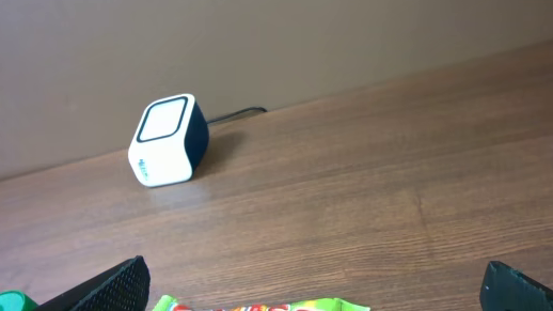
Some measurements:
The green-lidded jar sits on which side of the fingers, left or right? left
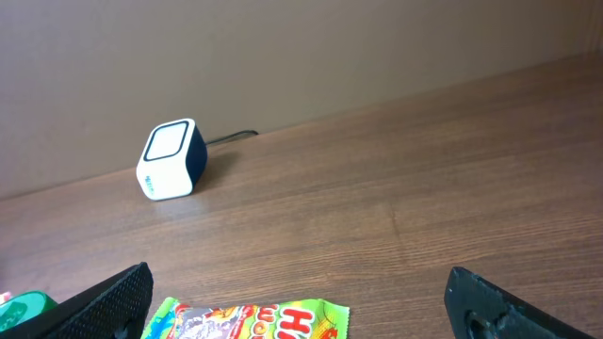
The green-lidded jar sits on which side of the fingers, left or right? left
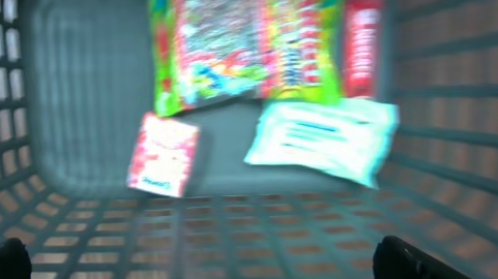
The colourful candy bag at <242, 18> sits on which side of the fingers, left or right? right
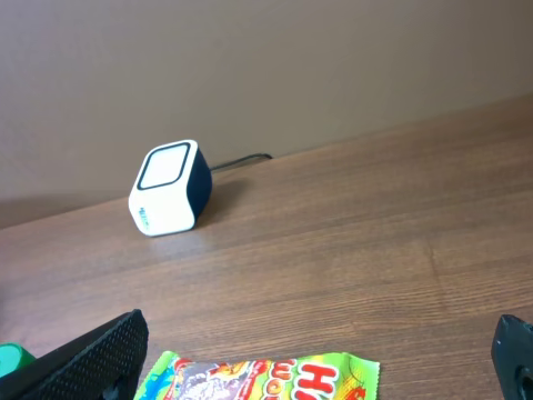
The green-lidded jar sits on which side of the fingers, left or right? left
